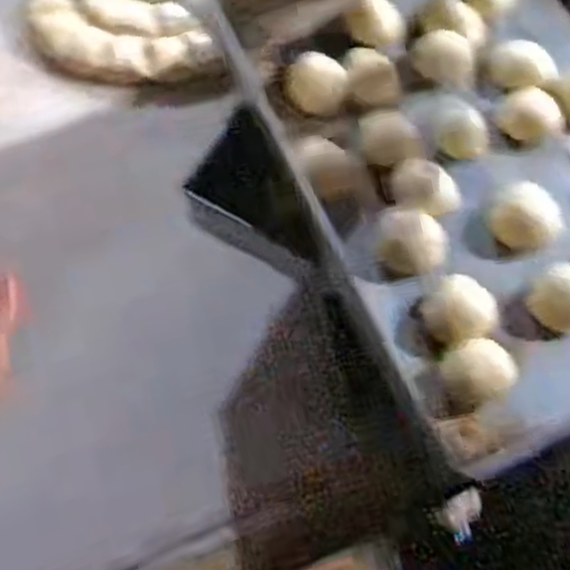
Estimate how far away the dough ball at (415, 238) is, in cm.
55.1
